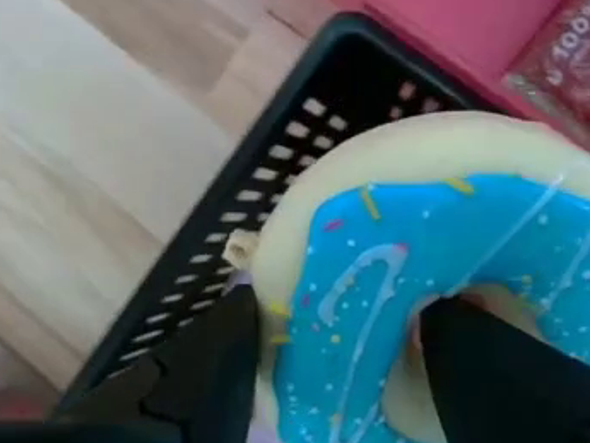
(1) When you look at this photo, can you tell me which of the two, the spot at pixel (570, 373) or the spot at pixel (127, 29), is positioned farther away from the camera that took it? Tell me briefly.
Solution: The farther one is the spot at pixel (127, 29).
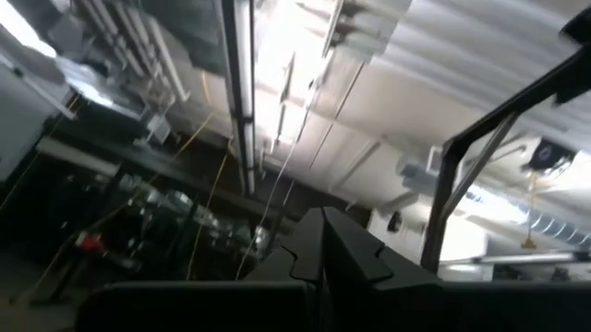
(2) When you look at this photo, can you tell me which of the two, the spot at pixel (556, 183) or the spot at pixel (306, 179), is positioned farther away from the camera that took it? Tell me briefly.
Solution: The farther one is the spot at pixel (306, 179).
